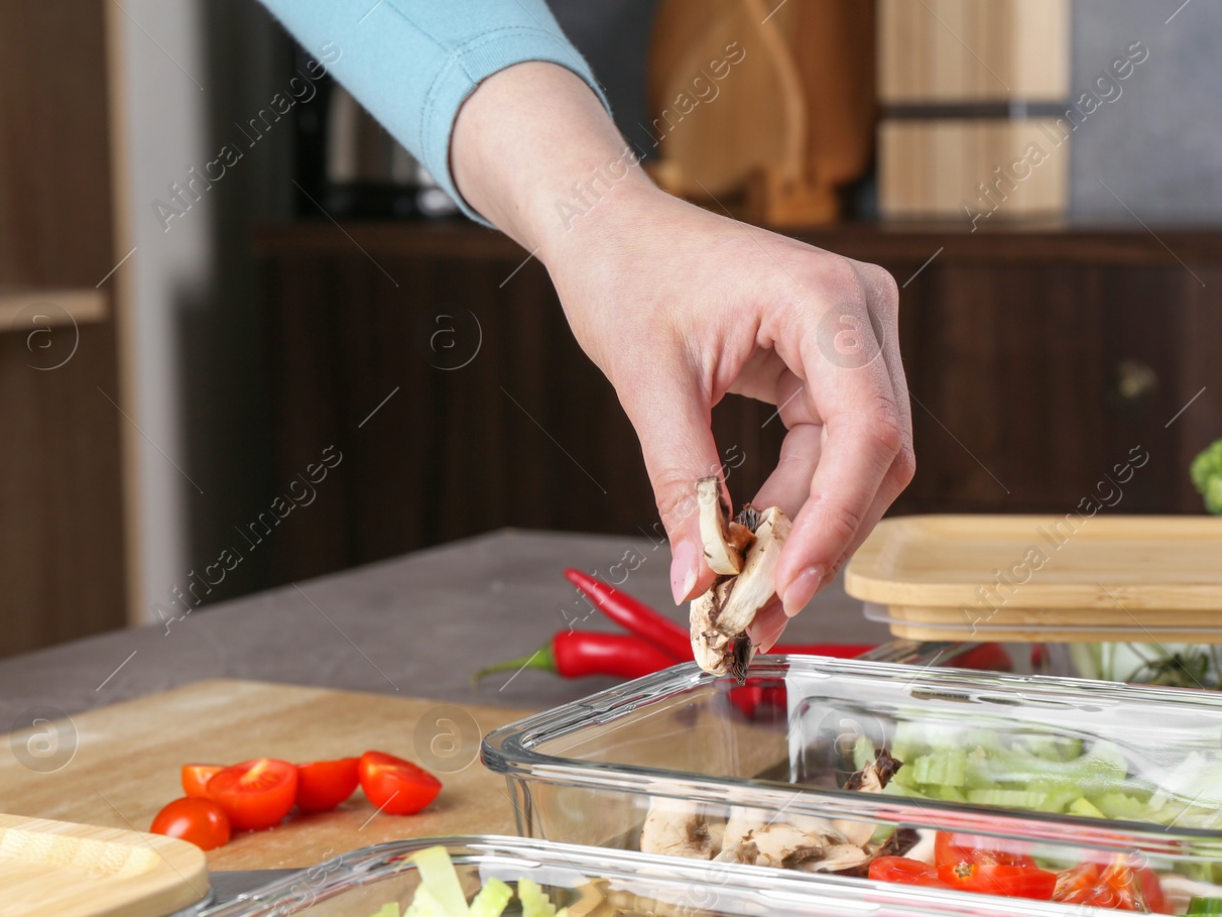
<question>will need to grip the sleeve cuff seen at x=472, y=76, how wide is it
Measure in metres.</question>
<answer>0.062 m.</answer>
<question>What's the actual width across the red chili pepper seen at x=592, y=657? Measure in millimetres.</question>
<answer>18 mm.</answer>
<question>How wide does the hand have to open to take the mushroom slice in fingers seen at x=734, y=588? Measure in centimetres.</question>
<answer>1.7 cm.</answer>
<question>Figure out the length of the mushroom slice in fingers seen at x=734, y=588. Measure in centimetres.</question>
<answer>5.2 cm.</answer>
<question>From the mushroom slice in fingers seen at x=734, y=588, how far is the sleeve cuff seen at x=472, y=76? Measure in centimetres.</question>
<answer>22.3 cm.</answer>
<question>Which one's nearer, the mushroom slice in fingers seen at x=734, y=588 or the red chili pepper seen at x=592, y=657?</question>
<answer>The mushroom slice in fingers.</answer>
